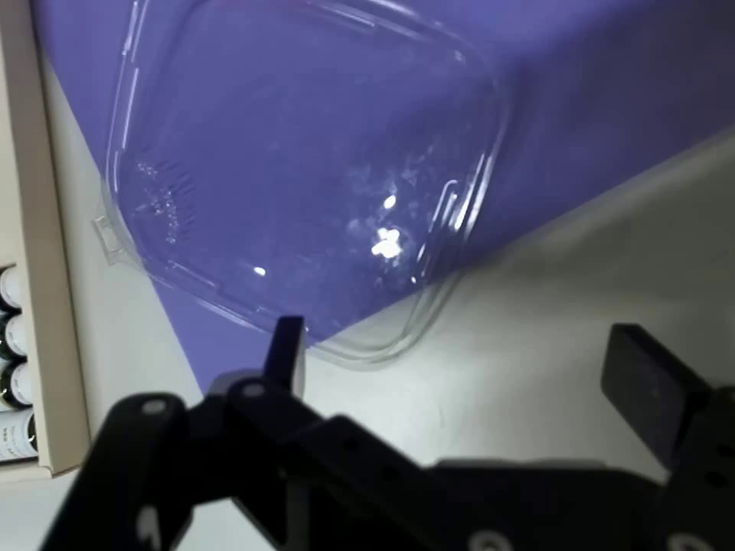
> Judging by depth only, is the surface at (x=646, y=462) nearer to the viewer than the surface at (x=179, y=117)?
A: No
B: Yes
B: Yes
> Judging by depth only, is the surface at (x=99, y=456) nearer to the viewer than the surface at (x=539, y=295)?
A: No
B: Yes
B: Yes
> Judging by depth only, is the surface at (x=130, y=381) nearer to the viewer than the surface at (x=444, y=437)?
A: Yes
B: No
B: No
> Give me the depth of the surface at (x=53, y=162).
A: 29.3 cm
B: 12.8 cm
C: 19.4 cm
A: 29.3 cm
